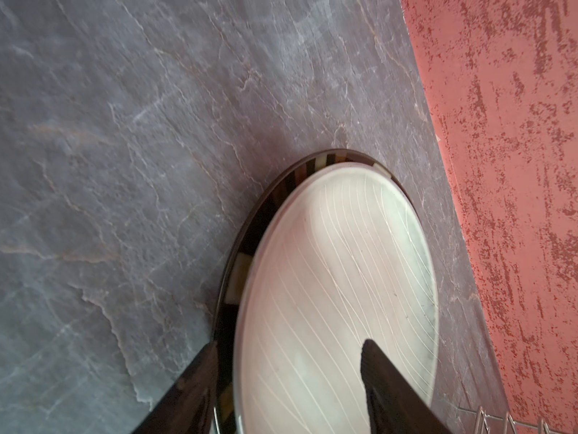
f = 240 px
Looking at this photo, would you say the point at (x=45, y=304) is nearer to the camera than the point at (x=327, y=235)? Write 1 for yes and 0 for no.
1

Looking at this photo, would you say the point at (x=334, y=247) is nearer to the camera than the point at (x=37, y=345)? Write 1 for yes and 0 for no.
0

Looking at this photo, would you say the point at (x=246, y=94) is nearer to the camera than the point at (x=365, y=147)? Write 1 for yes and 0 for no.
1

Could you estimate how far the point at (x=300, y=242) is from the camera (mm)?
156 millimeters.

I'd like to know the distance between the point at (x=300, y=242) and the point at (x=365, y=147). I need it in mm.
132 millimeters.

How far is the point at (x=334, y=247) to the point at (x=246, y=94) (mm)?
114 millimeters.

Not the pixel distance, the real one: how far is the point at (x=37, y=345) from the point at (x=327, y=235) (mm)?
149 millimeters.

